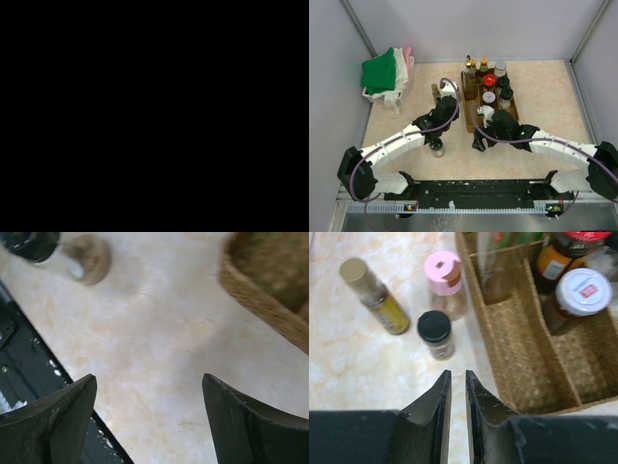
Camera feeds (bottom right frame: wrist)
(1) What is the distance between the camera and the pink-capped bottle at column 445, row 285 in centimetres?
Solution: 26.0 centimetres
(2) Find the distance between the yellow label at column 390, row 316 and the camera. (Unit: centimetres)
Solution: 28.4 centimetres
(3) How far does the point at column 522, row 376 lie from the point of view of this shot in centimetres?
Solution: 32.9 centimetres
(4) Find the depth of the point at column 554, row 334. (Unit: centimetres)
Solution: 33.5 centimetres
